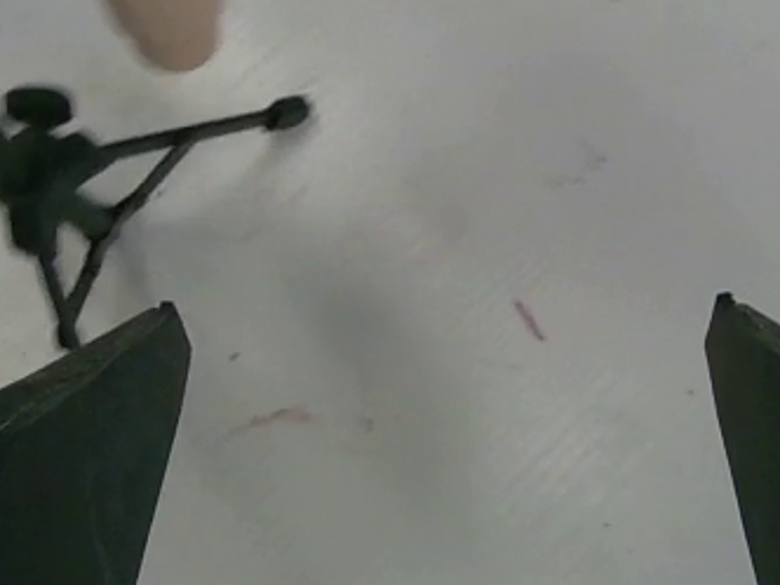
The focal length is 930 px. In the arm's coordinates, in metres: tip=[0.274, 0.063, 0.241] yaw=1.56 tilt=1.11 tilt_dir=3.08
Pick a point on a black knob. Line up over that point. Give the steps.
Black knob: pixel (36, 106)
Going straight down, the gripper lands at: (416, 392)
Offset right in the picture ≈ -0.124 m
Offset up in the picture ≈ 0.088 m
Picture right, in the arm's axes = (cos(yaw), sin(yaw)) = (cos(1.56), sin(1.56)) = (0.011, 1.000)
Picture up, in the arm's axes = (-sin(yaw), cos(yaw)) = (-1.000, 0.011)
Move = offset right · picture right + offset up · picture up = -0.124 · (0.011, 1.000) + 0.088 · (-1.000, 0.011) = (-0.089, -0.123) m
Target = tip + move = (0.274, 0.063) + (-0.089, -0.123) = (0.185, -0.060) m
Length of the move = √((-0.089)² + (-0.123)²) = 0.152 m
Lined up to begin with (within 0.02 m)? 0.152 ≥ 0.02, so no
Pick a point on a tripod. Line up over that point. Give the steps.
Tripod: pixel (36, 165)
Going straight down, the gripper lands at: (416, 392)
Offset right in the picture ≈ -0.116 m
Offset up in the picture ≈ 0.063 m
Picture right, in the arm's axes = (cos(yaw), sin(yaw)) = (cos(1.56), sin(1.56)) = (0.011, 1.000)
Picture up, in the arm's axes = (-sin(yaw), cos(yaw)) = (-1.000, 0.011)
Move = offset right · picture right + offset up · picture up = -0.116 · (0.011, 1.000) + 0.063 · (-1.000, 0.011) = (-0.064, -0.115) m
Target = tip + move = (0.274, 0.063) + (-0.064, -0.115) = (0.210, -0.052) m
Length of the move = √((-0.064)² + (-0.115)²) = 0.132 m
Lined up to begin with (within 0.02 m)? 0.132 ≥ 0.02, so no
